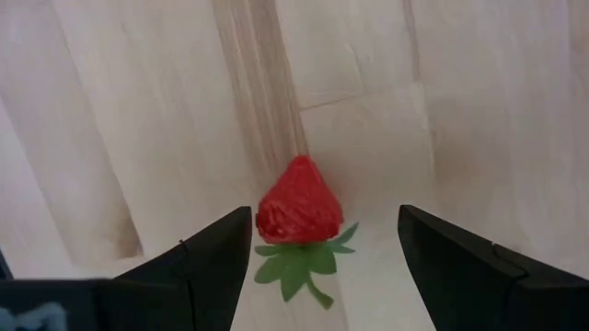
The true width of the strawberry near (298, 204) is 3 centimeters.
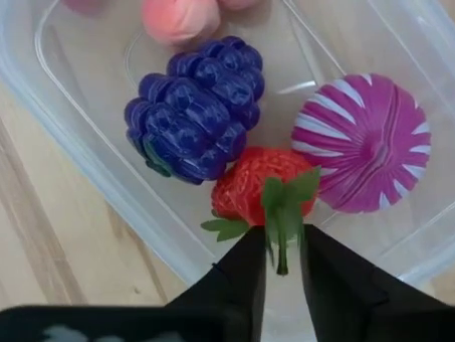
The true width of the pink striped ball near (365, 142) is 4 centimeters.
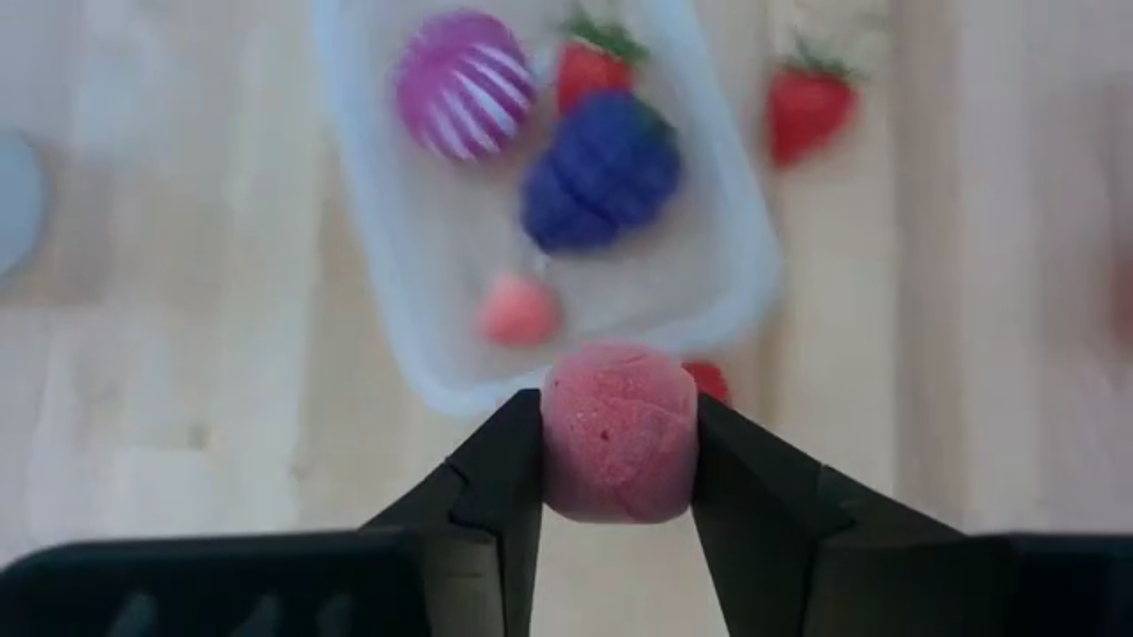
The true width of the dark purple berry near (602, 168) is 6 centimeters.
